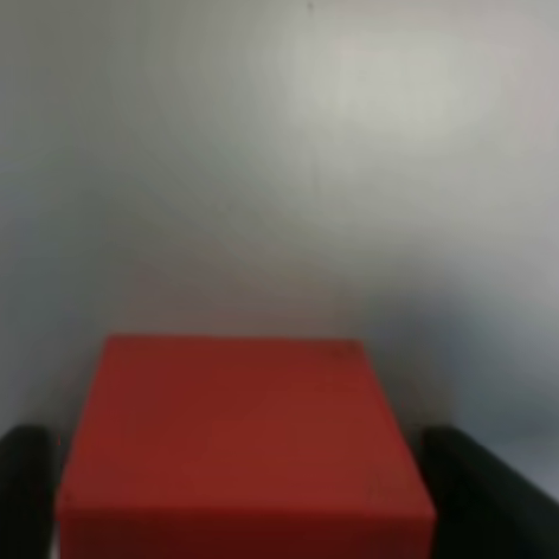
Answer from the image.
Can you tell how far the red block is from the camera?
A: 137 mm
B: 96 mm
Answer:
B
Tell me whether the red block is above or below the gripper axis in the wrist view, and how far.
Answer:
Up: 19 mm
